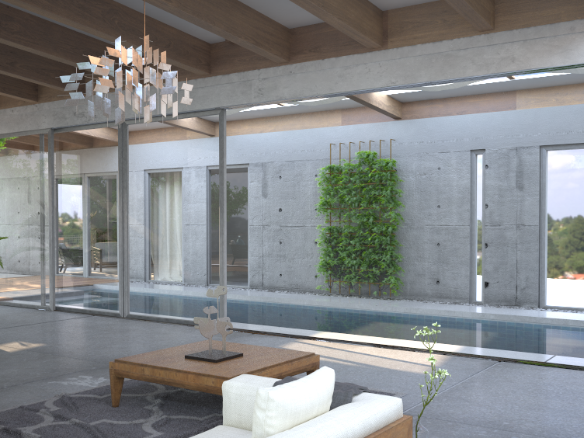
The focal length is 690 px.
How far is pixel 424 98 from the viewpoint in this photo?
11.5m

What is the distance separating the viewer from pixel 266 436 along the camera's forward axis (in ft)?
8.82

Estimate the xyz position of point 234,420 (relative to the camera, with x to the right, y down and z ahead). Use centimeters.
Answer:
(-29, 102, 348)

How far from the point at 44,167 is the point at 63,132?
2.03 ft

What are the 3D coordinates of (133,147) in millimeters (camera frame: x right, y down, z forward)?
(-2177, -983, 9533)

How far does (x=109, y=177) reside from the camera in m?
9.81

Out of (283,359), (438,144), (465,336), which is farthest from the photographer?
(438,144)

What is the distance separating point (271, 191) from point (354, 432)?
34.9ft

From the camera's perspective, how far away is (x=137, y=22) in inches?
297

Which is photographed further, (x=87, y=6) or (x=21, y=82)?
(x=21, y=82)

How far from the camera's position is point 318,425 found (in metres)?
2.69

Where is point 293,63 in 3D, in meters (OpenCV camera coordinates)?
(0.02, -1.75, 7.80)

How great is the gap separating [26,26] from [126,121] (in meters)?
2.10

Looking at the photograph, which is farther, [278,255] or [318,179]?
[278,255]

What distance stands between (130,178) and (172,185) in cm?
79

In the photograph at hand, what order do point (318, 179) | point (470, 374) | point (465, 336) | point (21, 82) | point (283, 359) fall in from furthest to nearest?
point (318, 179), point (21, 82), point (465, 336), point (470, 374), point (283, 359)

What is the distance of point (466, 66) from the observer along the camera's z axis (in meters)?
6.67

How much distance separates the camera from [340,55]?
7.45m

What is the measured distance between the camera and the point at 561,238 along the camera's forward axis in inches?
406

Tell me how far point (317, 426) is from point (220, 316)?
6.03 meters

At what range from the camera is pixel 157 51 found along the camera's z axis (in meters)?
4.28

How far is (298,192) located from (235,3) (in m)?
6.17

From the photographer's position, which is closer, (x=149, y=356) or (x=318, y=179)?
(x=149, y=356)
